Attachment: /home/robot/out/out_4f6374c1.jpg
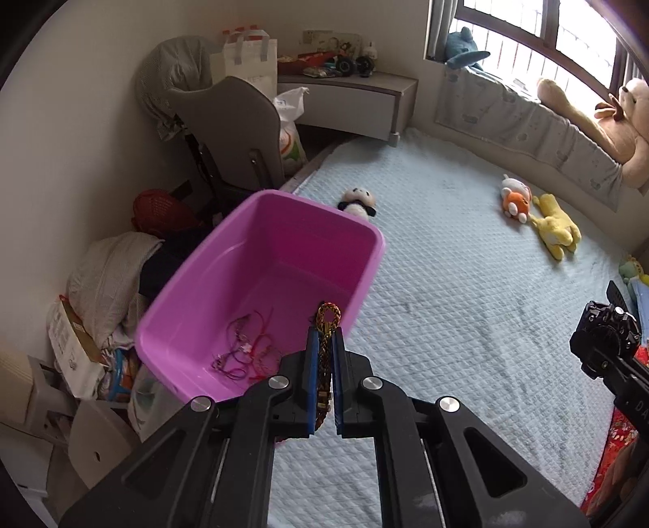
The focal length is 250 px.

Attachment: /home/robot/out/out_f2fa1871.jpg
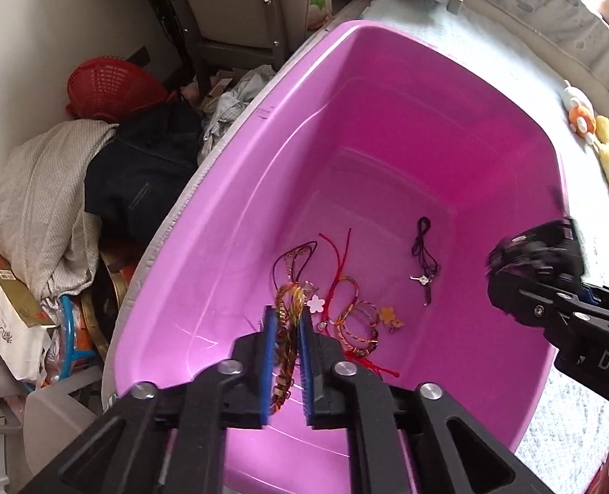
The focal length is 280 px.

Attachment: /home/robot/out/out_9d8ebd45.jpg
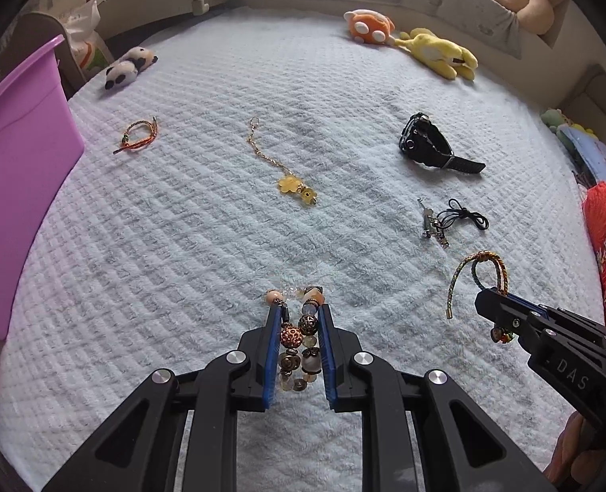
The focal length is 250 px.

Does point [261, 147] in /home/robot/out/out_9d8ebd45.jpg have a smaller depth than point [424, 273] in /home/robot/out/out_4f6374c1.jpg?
yes

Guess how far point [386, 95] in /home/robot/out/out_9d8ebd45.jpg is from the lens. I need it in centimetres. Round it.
32

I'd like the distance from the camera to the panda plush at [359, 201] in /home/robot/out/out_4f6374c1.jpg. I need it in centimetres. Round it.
63

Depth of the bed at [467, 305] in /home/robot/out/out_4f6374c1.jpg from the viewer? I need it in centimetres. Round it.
51

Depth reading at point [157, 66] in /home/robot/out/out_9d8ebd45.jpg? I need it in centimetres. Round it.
34

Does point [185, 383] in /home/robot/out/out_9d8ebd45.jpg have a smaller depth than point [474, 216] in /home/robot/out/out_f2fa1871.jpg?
yes

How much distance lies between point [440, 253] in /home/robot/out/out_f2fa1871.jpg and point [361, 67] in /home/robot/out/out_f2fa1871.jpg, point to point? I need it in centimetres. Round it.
24

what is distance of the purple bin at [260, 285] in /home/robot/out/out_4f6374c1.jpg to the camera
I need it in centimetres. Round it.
53

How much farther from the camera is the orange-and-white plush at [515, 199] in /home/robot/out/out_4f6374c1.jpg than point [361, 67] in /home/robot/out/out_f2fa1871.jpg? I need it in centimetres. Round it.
42

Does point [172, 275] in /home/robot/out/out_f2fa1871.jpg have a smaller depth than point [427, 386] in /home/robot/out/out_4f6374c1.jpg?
yes

